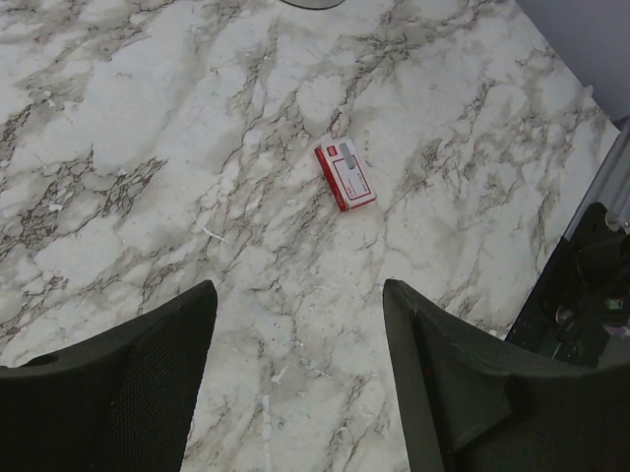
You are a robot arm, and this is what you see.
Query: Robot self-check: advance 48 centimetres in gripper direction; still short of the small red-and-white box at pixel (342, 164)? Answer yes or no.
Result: no
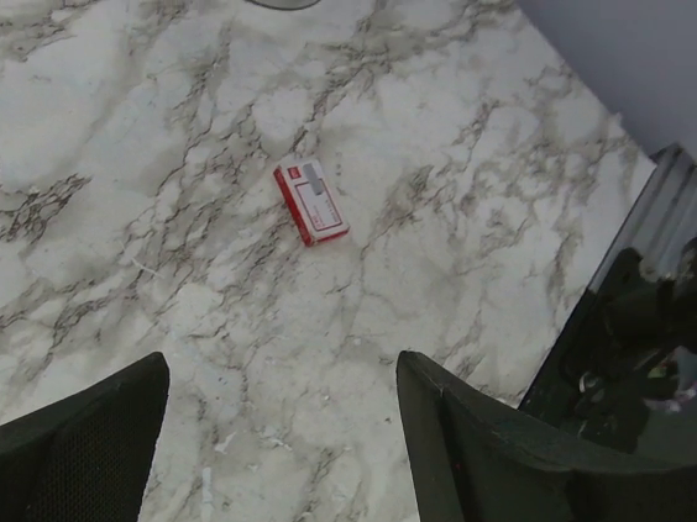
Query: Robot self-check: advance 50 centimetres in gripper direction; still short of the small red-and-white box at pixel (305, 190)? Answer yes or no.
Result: no
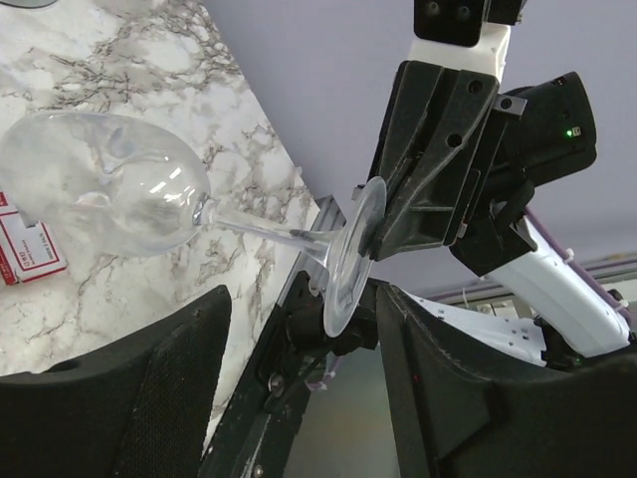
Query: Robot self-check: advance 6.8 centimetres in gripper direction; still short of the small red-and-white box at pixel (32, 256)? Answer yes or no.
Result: yes
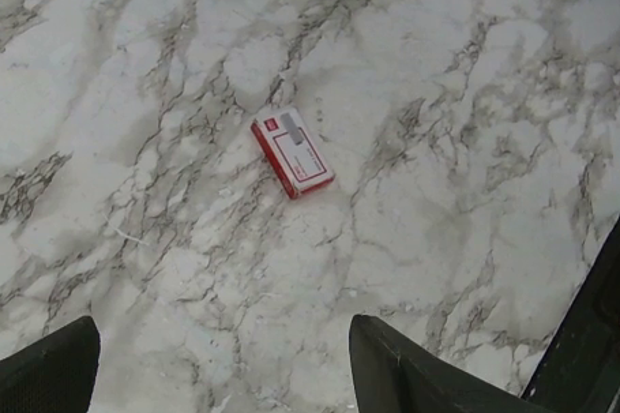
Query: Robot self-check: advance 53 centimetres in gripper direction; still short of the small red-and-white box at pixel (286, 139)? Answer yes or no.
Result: no
